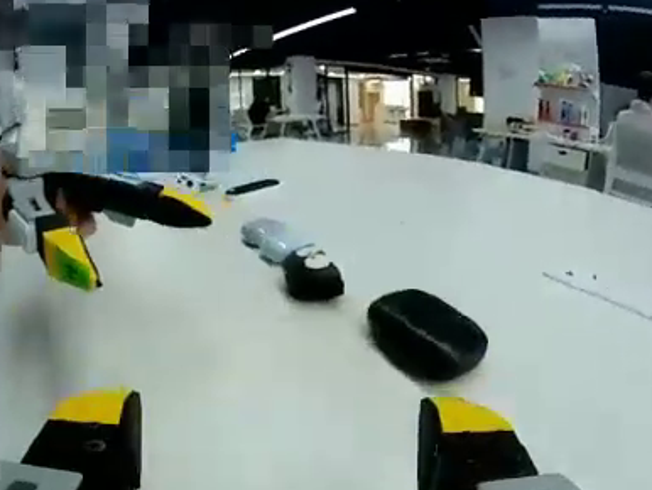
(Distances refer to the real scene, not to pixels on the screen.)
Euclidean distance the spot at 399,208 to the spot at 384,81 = 5.26 meters
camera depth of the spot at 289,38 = 4.93 meters
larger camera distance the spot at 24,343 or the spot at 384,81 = the spot at 384,81
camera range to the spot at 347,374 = 0.22 meters
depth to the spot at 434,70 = 5.09 meters
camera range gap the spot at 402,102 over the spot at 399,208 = 4.66 meters
